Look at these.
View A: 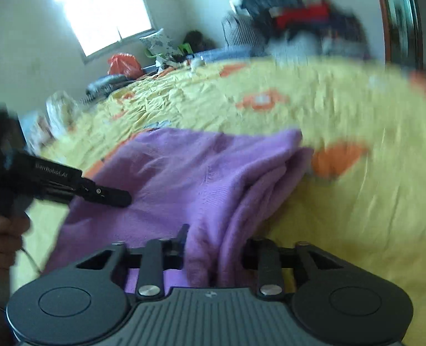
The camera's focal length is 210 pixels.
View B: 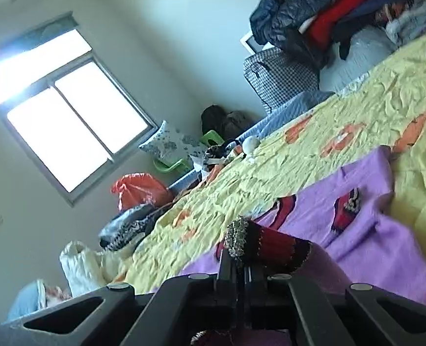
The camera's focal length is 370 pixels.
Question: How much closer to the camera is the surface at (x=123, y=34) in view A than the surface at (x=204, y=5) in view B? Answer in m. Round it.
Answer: 1.0 m

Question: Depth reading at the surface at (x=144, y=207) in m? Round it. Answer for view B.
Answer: 1.8 m

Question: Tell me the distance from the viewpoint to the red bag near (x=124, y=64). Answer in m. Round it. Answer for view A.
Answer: 1.4 m

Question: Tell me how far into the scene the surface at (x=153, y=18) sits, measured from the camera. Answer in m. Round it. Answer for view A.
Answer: 2.2 m

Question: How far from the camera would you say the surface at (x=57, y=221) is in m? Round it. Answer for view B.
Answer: 2.5 m

